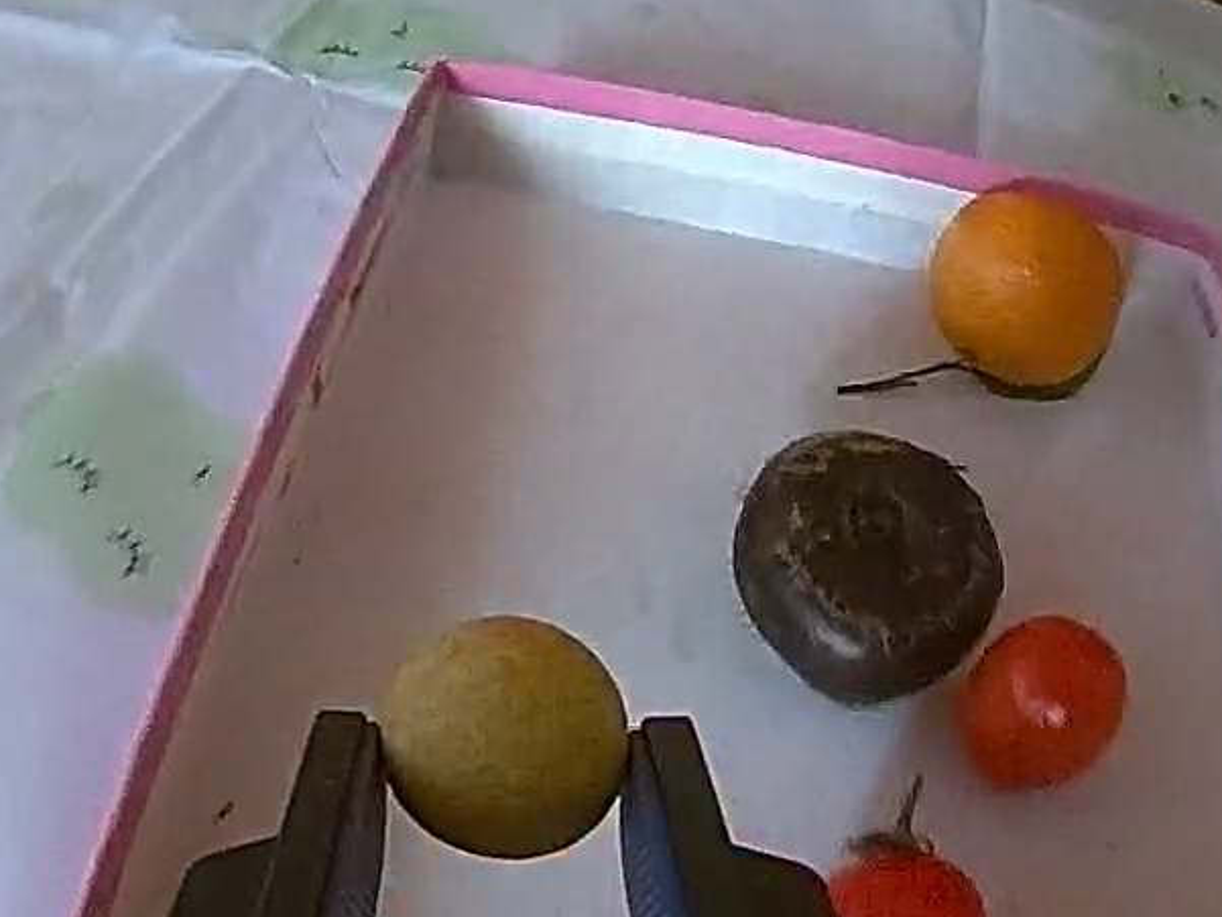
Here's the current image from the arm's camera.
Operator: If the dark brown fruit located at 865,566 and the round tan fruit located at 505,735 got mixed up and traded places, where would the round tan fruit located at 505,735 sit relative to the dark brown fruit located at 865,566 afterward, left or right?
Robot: right
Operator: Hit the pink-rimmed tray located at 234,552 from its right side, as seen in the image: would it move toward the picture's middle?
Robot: no
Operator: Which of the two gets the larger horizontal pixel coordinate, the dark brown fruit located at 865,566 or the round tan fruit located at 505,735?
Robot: the dark brown fruit
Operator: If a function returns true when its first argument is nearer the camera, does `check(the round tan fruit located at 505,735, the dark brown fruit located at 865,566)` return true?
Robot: yes
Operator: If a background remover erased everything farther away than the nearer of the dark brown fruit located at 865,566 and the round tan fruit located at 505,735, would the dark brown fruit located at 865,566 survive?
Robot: no
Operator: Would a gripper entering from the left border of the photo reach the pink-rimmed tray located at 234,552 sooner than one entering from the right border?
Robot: yes
